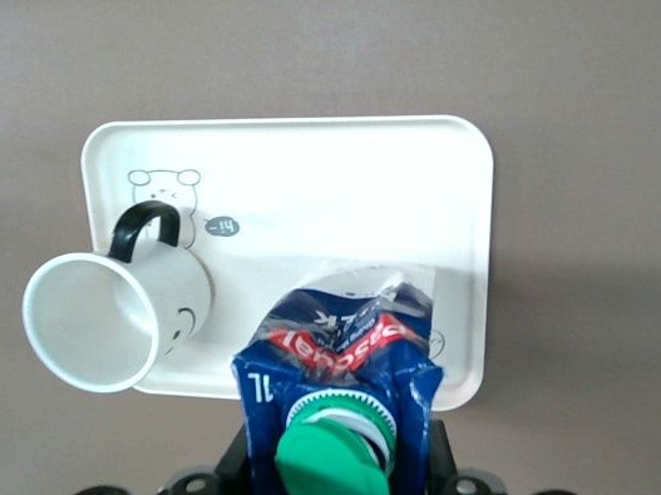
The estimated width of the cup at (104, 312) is 8.3 centimetres.
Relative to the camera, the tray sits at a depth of 36.9 centimetres.
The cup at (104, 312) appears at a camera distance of 37.5 centimetres.
